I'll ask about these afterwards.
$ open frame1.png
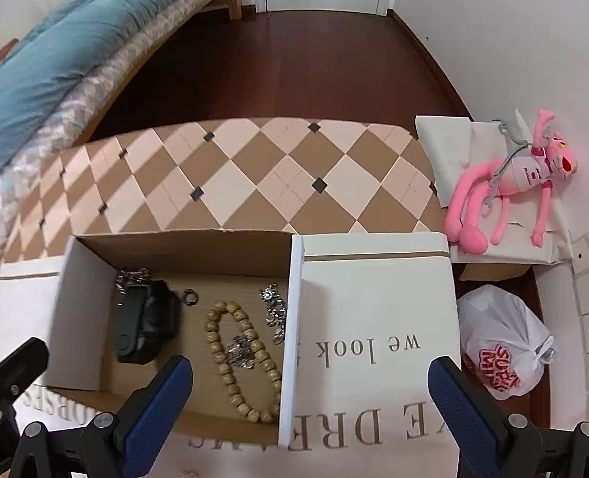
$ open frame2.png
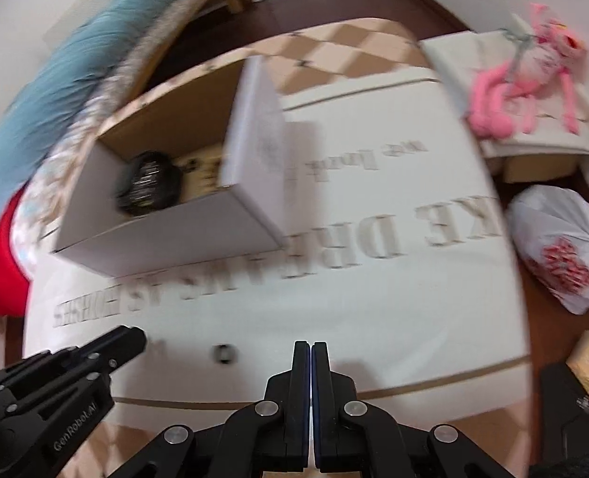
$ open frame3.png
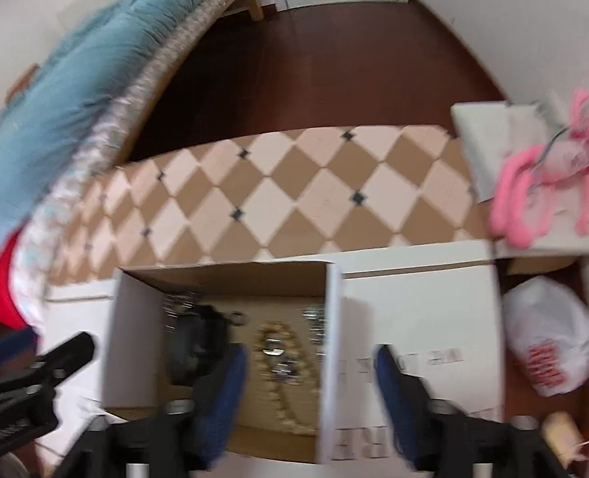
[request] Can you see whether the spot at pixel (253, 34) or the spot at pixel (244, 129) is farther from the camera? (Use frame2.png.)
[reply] spot at pixel (253, 34)
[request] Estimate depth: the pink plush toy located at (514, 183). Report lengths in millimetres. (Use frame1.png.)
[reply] 528
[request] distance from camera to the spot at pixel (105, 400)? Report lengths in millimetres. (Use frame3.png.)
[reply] 165
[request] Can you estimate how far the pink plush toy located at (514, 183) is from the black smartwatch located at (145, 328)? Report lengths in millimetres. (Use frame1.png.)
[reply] 738
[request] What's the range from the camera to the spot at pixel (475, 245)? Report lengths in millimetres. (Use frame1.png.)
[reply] 450
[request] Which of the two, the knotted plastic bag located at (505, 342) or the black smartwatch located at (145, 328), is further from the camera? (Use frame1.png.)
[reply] knotted plastic bag
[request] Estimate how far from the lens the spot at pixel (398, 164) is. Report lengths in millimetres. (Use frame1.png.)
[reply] 287
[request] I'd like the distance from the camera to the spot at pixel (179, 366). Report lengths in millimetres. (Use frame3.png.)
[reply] 179
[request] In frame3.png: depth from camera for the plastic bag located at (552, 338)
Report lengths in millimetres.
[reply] 377
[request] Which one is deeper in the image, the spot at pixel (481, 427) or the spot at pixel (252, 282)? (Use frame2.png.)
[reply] spot at pixel (252, 282)
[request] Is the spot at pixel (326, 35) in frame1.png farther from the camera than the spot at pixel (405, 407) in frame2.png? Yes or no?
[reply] yes
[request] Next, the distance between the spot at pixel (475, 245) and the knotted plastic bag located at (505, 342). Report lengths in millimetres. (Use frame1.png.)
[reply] 225
